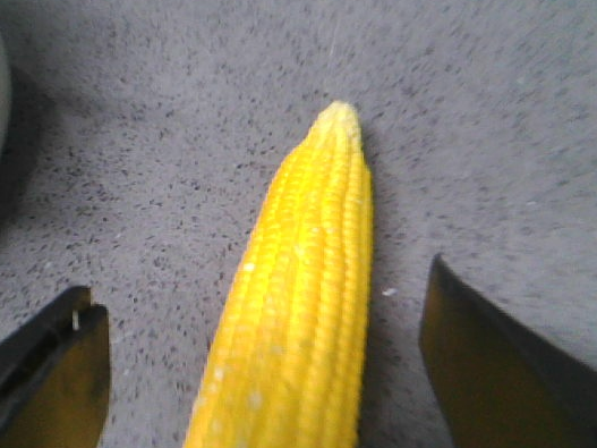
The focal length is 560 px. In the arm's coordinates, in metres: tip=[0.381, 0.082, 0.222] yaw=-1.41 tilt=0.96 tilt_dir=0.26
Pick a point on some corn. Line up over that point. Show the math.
Corn: pixel (292, 309)
Spot straight below the gripper: (293, 389)
Error right in the image: about 0.001 m
Error up in the image: about 0.024 m
Image right, in the arm's axes = (cos(yaw), sin(yaw)) = (cos(-1.41), sin(-1.41)) = (0.160, -0.987)
Image up, in the arm's axes = (-sin(yaw), cos(yaw)) = (0.987, 0.160)
Move = error right * image right + error up * image up = 0.001 * (0.160, -0.987) + 0.024 * (0.987, 0.160) = (0.024, 0.003) m
Goal = tip + move = (0.381, 0.082) + (0.024, 0.003) = (0.405, 0.085) m
Length of the move = sqrt(0.024^2 + 0.003^2) = 0.024 m
Lined up already (within 0.02 m)? 0.024 >= 0.02, so no
